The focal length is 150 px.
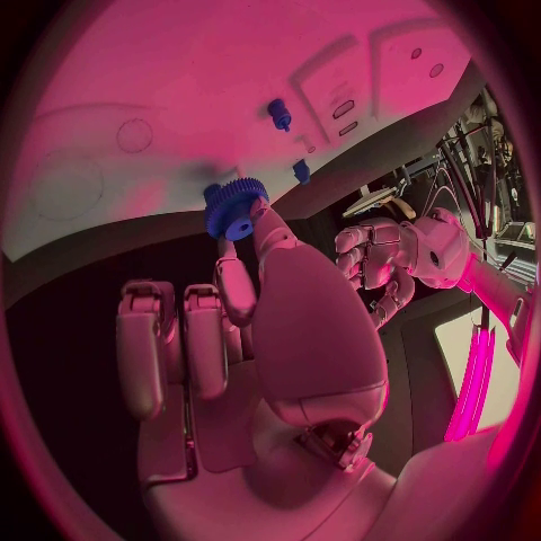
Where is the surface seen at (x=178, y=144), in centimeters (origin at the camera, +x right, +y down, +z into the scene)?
(-6.4, -7.4, 8.5)

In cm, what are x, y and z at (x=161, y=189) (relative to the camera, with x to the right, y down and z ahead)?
(-9.8, -6.1, 11.5)

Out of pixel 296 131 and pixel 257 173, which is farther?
pixel 257 173

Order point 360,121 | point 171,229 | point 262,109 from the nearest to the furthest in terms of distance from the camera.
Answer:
point 262,109 → point 360,121 → point 171,229

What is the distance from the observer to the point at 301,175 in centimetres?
18.7

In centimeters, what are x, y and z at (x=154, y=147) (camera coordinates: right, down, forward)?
(-7.7, -6.9, 7.4)

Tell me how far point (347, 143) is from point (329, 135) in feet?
0.187

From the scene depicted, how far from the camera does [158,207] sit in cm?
13.3

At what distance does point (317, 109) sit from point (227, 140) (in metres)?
0.080

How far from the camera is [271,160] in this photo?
0.526ft

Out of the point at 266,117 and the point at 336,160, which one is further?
the point at 336,160

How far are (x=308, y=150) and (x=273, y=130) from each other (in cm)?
4.5

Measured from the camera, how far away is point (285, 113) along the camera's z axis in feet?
0.290

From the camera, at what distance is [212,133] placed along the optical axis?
0.305ft

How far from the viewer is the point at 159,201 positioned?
0.126m

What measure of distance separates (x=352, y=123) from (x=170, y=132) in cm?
17.6

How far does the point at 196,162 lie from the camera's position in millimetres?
112

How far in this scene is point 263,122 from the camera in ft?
0.339

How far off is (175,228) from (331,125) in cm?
22.7

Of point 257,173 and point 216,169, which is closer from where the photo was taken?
point 216,169

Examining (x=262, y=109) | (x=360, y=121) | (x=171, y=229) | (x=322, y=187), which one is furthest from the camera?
(x=322, y=187)

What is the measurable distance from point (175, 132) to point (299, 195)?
0.304m

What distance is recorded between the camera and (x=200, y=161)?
0.113 meters
